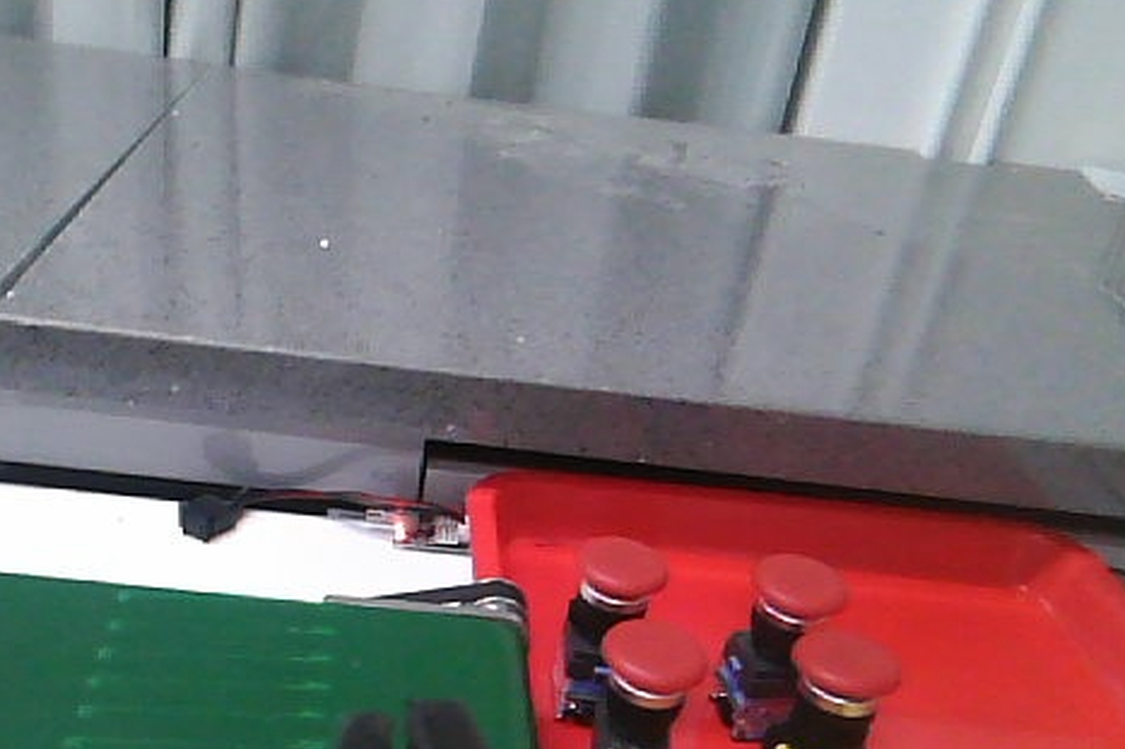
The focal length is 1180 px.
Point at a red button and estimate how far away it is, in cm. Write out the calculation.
Pixel: (798, 588)
Endpoints: (757, 587), (846, 587)
Apparent size = 846 - 757 = 89 px
Actual size ≈ 3.6 cm
Distance from the camera = focal length × actual size / apparent size = 1180 × 3.6 / 89 = 47.7 cm
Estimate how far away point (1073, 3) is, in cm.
104.4
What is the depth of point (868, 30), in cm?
106.7
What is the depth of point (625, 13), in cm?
109.4
